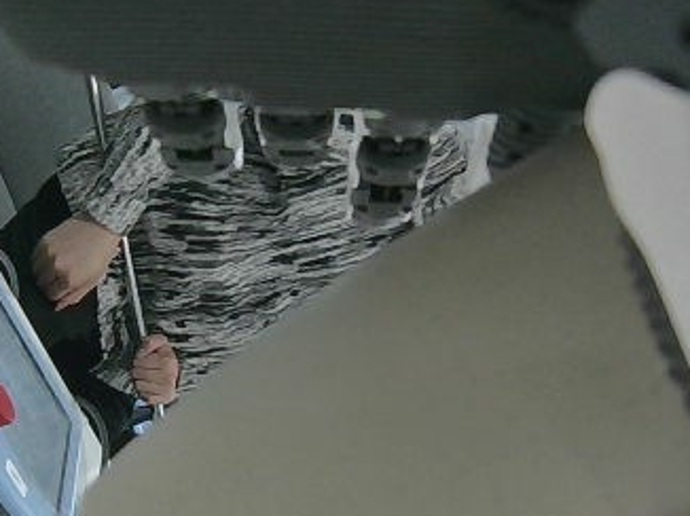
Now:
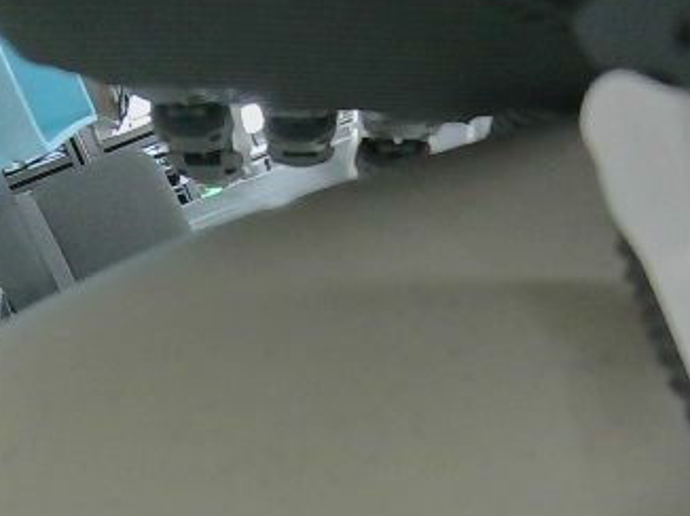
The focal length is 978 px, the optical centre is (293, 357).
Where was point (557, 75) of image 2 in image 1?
on the gripper
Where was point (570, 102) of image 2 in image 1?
on the gripper
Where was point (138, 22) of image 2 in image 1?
on the gripper
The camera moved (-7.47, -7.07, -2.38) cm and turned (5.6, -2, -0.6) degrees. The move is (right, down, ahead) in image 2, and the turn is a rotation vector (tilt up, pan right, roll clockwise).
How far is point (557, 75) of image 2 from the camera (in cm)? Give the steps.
In image 1: it moves with the camera, so can't triangulate
Depth by eye ~ 9.0 cm
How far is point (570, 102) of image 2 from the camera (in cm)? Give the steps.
In image 1: it moves with the camera, so can't triangulate
Depth by eye ~ 9.4 cm
